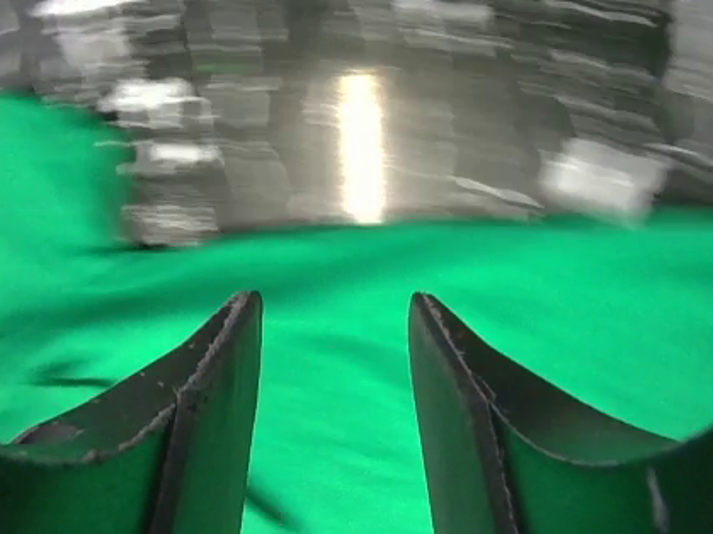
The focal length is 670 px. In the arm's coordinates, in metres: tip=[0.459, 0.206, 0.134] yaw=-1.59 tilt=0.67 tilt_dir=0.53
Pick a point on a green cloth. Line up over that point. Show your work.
Green cloth: pixel (638, 298)
Where the gripper would land: (457, 180)
Error right in the image: about 0.069 m
Error up in the image: about -0.039 m
Image right, in the arm's axes = (cos(yaw), sin(yaw)) = (cos(-1.59), sin(-1.59)) = (-0.019, -1.000)
Image up, in the arm's axes = (-sin(yaw), cos(yaw)) = (1.000, -0.019)
Move = error right * image right + error up * image up = 0.069 * (-0.019, -1.000) + (-0.039) * (1.000, -0.019) = (-0.040, -0.068) m
New position = tip + move = (0.459, 0.206) + (-0.040, -0.068) = (0.419, 0.138) m
Distance to move = sqrt((-0.040)^2 + (-0.068)^2) = 0.079 m
Lined up already (within 0.02 m)? 0.079 >= 0.02, so no
